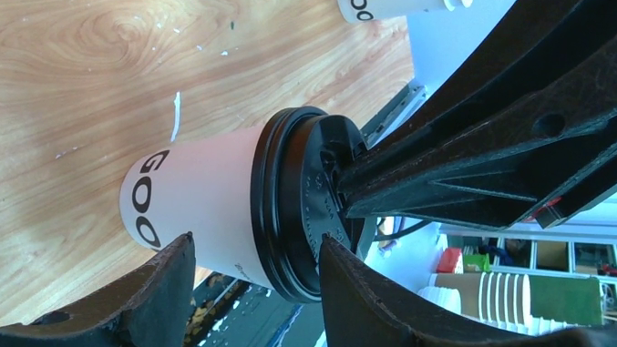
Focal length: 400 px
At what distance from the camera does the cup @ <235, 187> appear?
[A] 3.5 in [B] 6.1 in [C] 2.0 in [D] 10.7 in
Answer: B
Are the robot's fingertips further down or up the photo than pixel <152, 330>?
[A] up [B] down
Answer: A
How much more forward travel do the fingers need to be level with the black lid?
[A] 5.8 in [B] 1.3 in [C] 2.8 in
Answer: B
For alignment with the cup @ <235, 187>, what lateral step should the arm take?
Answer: Left: 0.3 in
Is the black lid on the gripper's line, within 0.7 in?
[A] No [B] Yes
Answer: A
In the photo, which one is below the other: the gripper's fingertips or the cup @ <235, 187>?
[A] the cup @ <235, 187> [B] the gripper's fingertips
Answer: B
